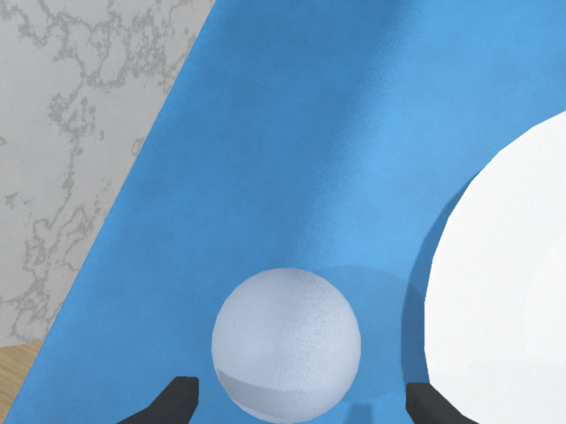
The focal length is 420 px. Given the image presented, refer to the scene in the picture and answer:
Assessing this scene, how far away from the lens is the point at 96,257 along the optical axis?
244 mm

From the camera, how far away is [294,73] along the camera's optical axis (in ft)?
0.841

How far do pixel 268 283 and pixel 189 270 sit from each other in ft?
0.250

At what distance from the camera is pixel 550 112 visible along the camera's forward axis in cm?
23.5

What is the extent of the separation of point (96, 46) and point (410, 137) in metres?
0.403

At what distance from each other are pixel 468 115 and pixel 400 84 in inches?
1.67

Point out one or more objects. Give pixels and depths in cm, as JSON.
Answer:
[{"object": "ball", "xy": [286, 345], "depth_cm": 15.9}]

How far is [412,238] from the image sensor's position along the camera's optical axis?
0.228 meters

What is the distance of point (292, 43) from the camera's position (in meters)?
0.261

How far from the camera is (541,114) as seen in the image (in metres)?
0.236

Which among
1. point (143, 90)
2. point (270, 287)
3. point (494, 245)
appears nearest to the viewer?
point (270, 287)

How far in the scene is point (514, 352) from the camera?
0.675 ft

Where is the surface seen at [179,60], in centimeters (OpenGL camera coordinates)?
(-16.1, 23.7, -65.9)

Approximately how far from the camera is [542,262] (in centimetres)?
21.5

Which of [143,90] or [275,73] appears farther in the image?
[143,90]

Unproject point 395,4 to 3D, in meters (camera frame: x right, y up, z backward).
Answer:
(0.069, 0.127, -0.259)

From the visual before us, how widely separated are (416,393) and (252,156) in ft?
0.498

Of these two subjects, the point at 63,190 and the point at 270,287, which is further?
the point at 63,190
